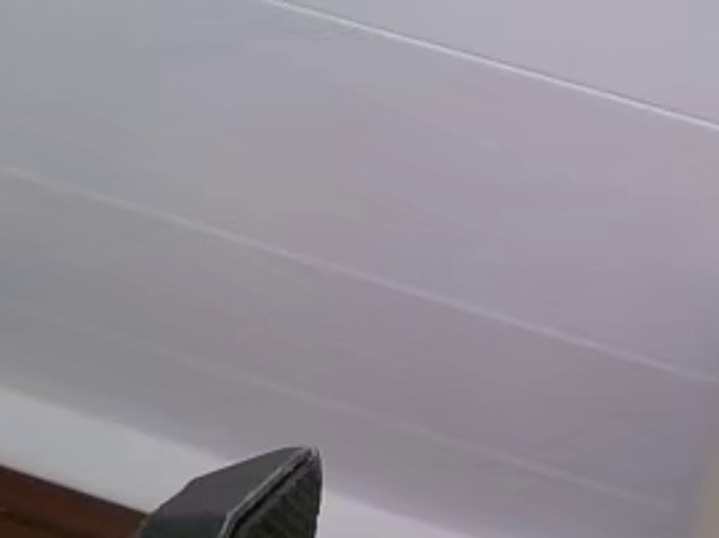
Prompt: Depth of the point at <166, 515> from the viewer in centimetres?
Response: about 7.9 cm

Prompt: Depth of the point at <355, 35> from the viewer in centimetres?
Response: about 86.0 cm

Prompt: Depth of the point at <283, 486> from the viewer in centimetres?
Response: about 9.1 cm

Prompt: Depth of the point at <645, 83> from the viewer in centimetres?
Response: about 79.6 cm

